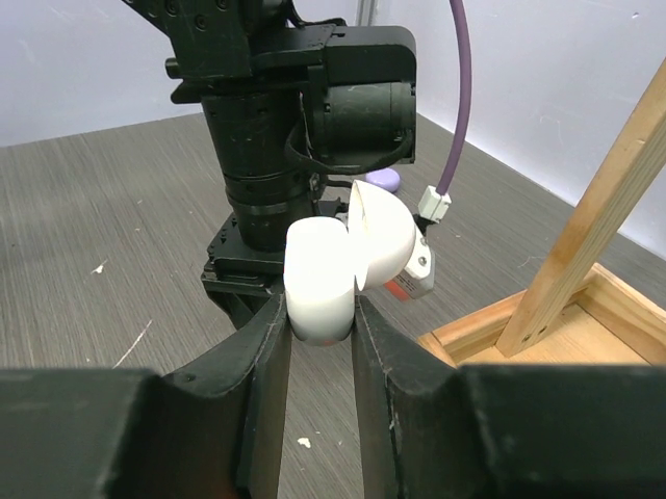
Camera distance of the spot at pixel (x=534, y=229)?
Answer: approx. 539 millimeters
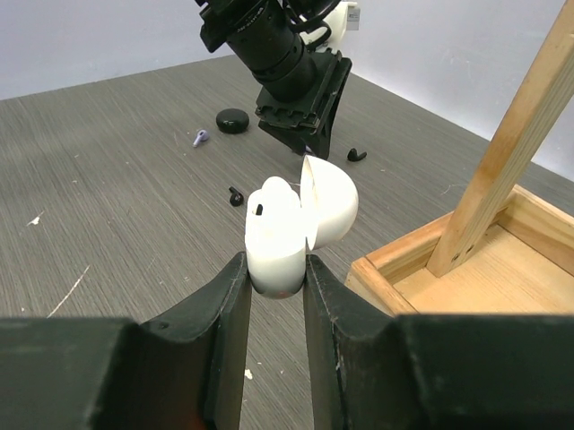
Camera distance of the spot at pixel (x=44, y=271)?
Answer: approx. 322 millimeters
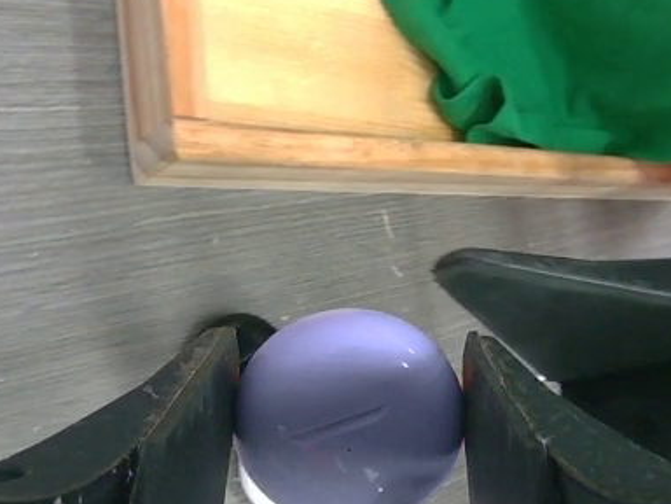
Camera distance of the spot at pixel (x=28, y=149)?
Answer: approx. 281 millimeters
